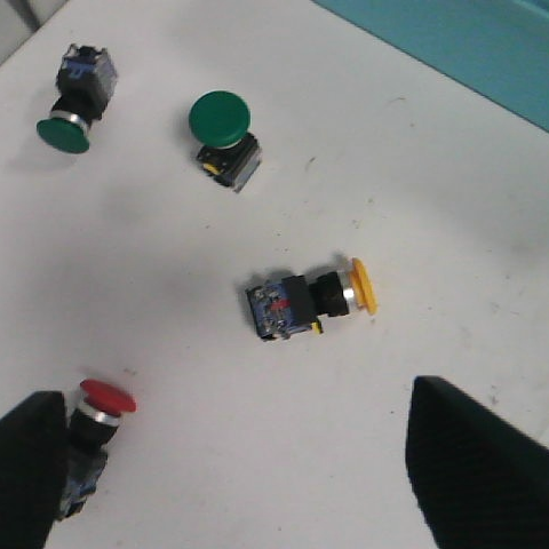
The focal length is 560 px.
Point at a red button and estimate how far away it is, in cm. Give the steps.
Location: (105, 397)
Edge pixels: (81, 387), (135, 410)
Span in pixels = sqrt((135 - 81)^2 + (410 - 387)^2) = 59 px
Physical span: about 3.5 cm
Depth = focal length * physical span / span in pixels = 560 * 3.5 / 59 = 33.2 cm
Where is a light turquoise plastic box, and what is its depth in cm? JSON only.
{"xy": [542, 68], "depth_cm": 34.8}
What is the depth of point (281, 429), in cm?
35.5
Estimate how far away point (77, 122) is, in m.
0.391
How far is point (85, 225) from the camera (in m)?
0.404
